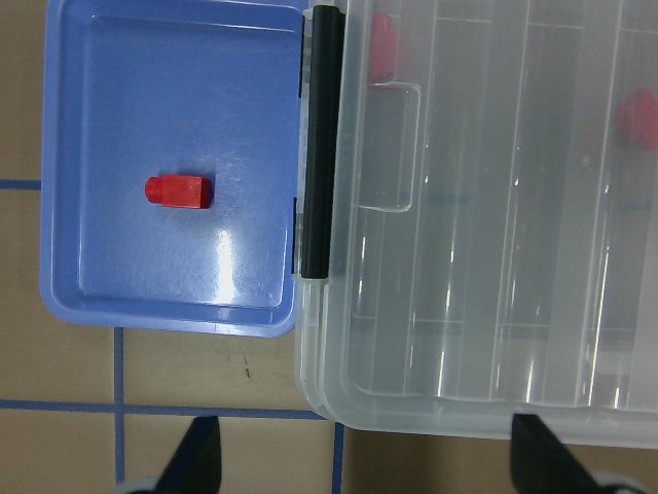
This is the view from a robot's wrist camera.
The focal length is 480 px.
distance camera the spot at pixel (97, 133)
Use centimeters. 48.5 cm
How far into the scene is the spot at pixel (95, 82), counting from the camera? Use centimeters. 48.0 cm
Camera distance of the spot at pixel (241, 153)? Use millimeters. 488 mm
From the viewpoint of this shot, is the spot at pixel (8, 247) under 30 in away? yes
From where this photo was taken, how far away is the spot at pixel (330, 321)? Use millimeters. 334 mm
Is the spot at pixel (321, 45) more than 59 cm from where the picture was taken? no
